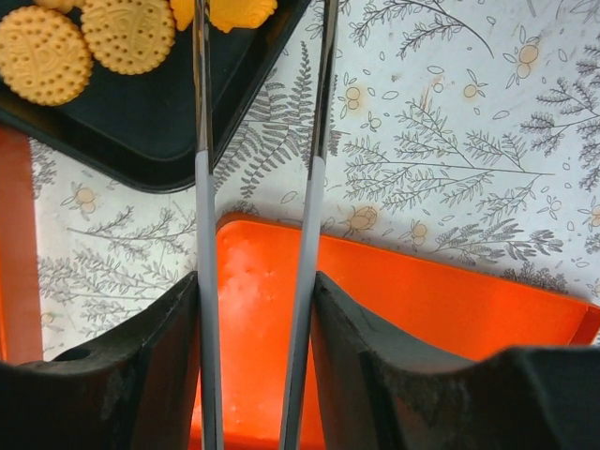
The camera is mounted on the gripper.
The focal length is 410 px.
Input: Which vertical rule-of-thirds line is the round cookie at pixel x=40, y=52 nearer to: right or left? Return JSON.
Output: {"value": "left"}
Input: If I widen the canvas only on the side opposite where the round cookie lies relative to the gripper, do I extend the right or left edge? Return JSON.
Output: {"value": "right"}
